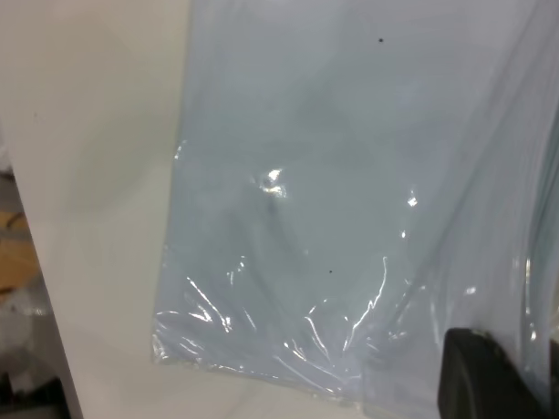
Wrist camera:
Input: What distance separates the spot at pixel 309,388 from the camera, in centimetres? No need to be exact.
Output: The camera is 20 centimetres from the spot at pixel 309,388.
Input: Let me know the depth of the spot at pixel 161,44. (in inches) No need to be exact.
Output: Maybe 12 inches.
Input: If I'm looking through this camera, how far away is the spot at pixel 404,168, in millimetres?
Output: Approximately 196 millimetres.
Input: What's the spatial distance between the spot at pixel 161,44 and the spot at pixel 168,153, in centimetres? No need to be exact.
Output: 6 centimetres or so.
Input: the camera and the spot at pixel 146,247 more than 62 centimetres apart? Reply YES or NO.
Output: NO.
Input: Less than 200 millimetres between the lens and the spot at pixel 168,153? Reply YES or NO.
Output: NO.
